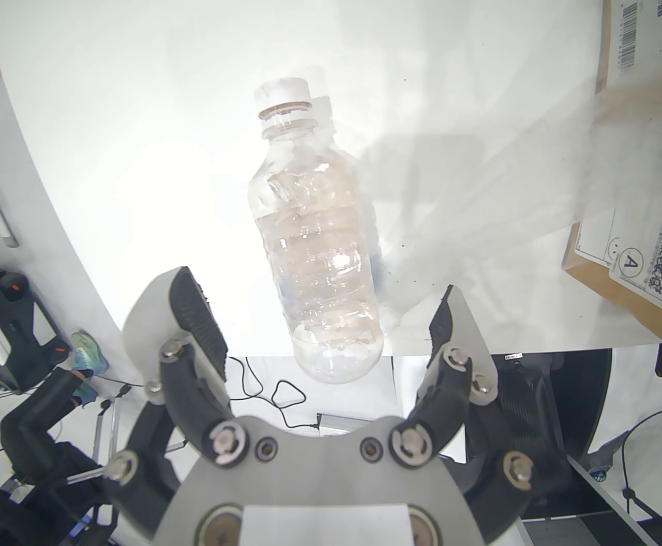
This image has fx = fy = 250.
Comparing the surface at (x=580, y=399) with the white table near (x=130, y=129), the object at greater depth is the surface at (x=580, y=399).
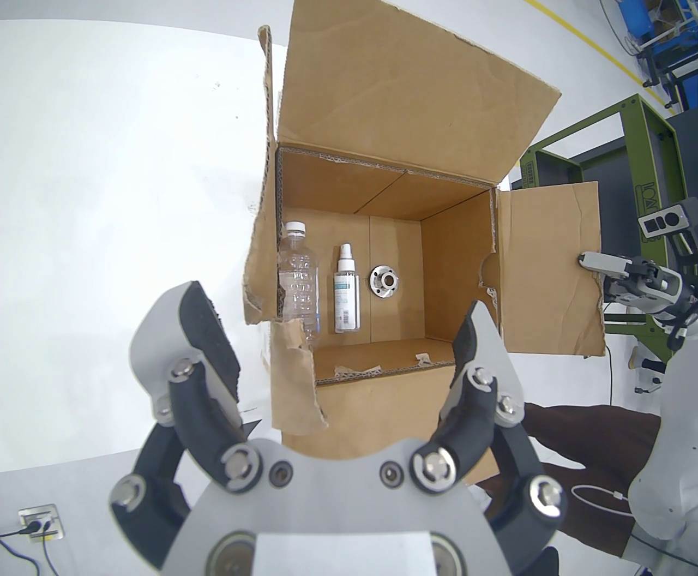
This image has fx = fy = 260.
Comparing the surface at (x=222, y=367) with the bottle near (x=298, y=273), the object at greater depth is the bottle near (x=298, y=273).
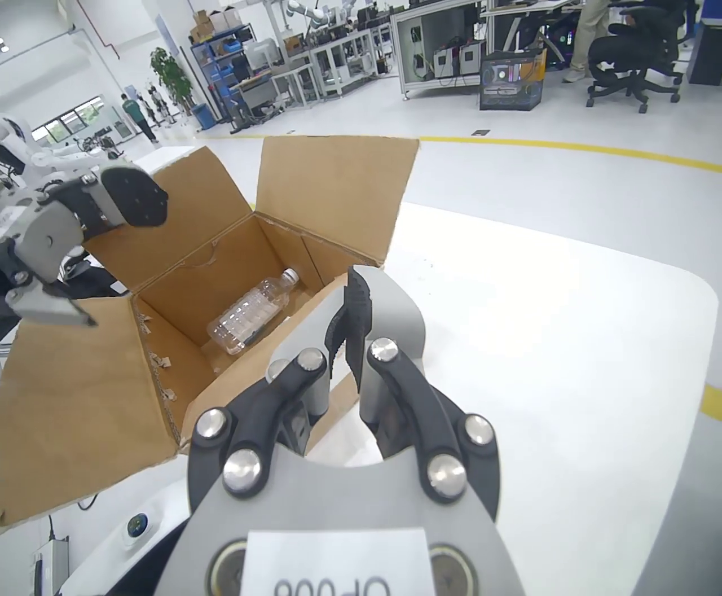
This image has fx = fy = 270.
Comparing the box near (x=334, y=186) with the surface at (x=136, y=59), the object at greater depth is the surface at (x=136, y=59).
